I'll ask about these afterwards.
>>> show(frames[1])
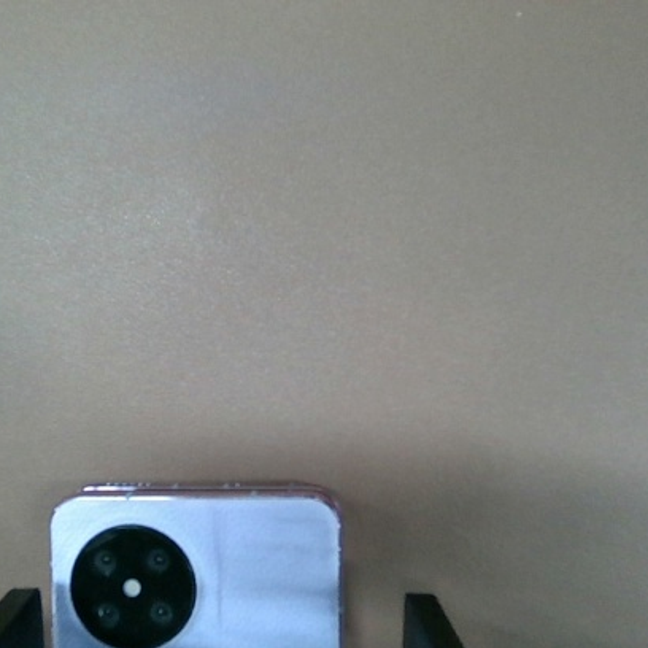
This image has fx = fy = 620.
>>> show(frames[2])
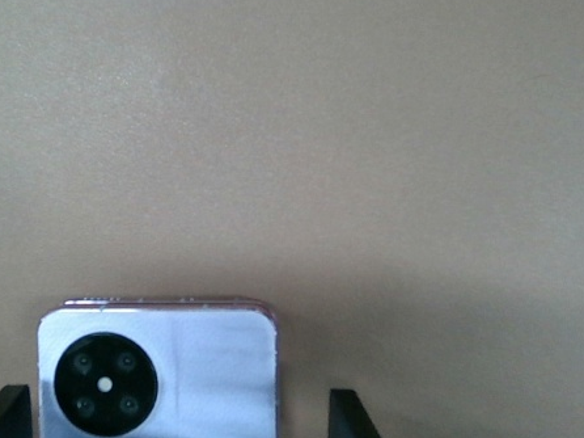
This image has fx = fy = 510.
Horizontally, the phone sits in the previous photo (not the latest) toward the left.
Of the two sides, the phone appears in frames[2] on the left.
